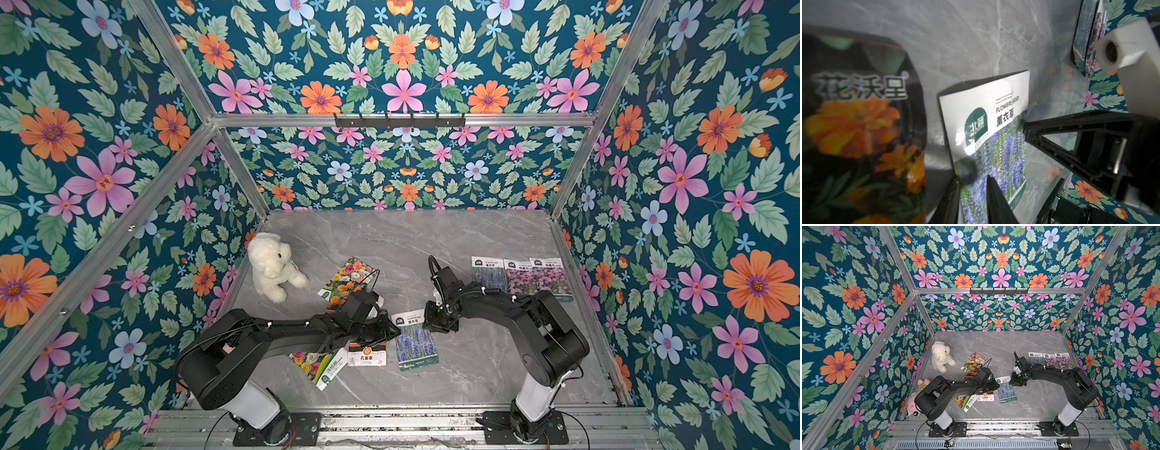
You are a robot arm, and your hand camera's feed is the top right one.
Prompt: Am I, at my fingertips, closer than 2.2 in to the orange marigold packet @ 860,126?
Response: no

